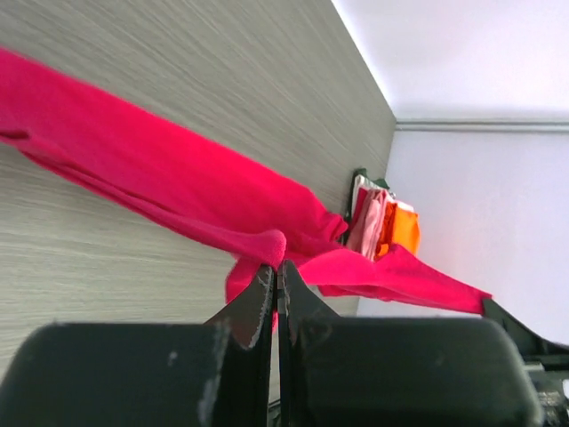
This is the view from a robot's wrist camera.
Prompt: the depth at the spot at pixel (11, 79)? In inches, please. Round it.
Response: 10 in.

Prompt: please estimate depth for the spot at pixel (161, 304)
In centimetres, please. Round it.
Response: Close to 38 cm.

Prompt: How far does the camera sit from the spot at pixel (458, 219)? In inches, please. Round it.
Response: The camera is 36 in from the spot at pixel (458, 219).

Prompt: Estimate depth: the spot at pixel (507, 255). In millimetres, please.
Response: Estimated at 832 mm.

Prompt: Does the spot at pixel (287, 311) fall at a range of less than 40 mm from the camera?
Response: No.

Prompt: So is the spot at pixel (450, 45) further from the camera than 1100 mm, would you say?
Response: No.

